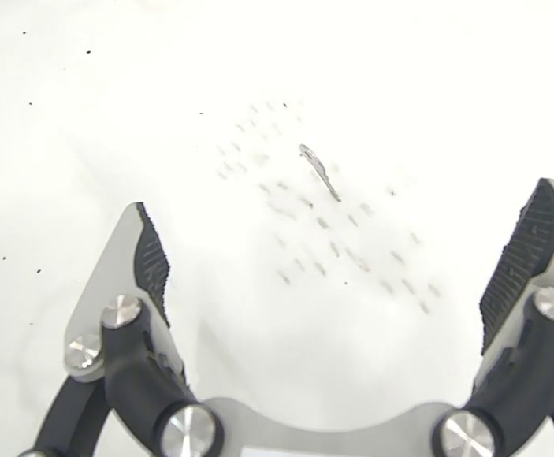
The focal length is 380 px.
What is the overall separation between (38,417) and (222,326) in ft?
0.331

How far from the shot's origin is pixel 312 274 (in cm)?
19.2

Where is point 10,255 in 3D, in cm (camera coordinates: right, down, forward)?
(-14.4, 1.4, 21.8)

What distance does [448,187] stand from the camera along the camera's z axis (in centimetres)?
19.4

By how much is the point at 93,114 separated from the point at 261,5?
127mm

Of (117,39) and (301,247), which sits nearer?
(301,247)

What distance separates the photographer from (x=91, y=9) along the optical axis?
0.250m

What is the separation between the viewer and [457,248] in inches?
7.34

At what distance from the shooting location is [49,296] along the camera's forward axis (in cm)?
21.0

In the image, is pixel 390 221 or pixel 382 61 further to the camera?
pixel 382 61

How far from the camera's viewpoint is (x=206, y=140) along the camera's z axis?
0.707 ft

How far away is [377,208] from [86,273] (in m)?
0.158

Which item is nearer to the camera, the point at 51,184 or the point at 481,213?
the point at 481,213

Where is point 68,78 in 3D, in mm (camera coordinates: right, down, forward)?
(-131, -96, 239)

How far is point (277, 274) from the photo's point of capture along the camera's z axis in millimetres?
194

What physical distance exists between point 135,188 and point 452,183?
0.175 m

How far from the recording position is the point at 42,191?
22.3 cm

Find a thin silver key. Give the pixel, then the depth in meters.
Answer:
(320, 172), 0.203 meters
